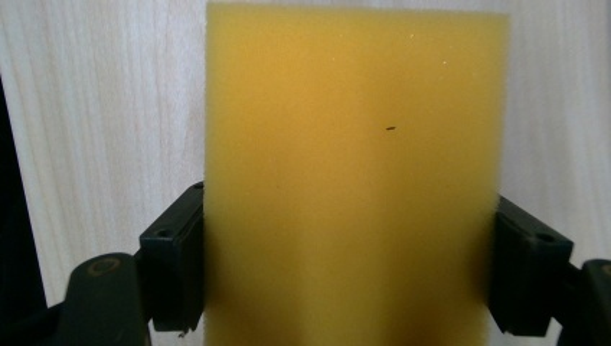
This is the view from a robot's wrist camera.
How far does the camera sit from the yellow sponge seen at (352, 179)? (in inches)
around 2.4 inches
How far is point (476, 62) from where the picture was taken? (in inches)
around 2.4 inches
Point (518, 143) further away than point (335, 67)? (yes/no)
yes
How far are point (392, 172) and the yellow sponge seen at (352, 179) from each other? (in inches)
around 0.3 inches
Tell me if point (242, 137) is nearer to the camera than 6 inches. (yes/no)
yes
What's the depth to point (392, 172)? (in inches)
around 2.4 inches
Given point (193, 284) and point (101, 206), return the one closer to the camera.
point (193, 284)
